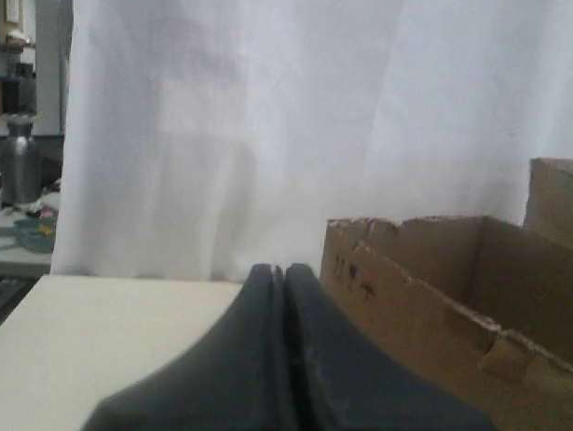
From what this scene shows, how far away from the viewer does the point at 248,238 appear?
0.659 metres

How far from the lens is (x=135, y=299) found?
23.72 inches

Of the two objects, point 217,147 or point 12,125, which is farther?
point 12,125

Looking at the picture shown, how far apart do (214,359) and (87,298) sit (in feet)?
1.906

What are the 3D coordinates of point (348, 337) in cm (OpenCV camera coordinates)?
(1.1, 2.1, 8.2)

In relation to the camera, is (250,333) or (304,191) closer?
(250,333)

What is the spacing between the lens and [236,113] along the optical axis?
1.935 feet

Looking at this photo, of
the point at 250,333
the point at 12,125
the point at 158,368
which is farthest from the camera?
the point at 12,125

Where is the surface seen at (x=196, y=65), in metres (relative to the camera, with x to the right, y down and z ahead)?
(-0.112, -0.185, 0.562)

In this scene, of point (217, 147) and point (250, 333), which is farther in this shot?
point (217, 147)

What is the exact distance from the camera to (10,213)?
88.2 centimetres

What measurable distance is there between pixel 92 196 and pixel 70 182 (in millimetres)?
32

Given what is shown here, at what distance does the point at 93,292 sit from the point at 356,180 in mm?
382

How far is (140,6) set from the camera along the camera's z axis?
0.533m

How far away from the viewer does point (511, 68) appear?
608 mm

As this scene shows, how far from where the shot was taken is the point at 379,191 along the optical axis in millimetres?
654

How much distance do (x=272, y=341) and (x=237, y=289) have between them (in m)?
0.585

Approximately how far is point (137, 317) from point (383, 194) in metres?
0.365

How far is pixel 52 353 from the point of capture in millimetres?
486

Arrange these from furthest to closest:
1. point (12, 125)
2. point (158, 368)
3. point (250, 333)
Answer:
point (12, 125) → point (158, 368) → point (250, 333)

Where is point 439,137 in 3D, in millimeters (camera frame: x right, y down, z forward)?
(212, -108, 634)

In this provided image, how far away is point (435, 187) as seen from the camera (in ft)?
2.167

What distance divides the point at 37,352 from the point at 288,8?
474 millimetres
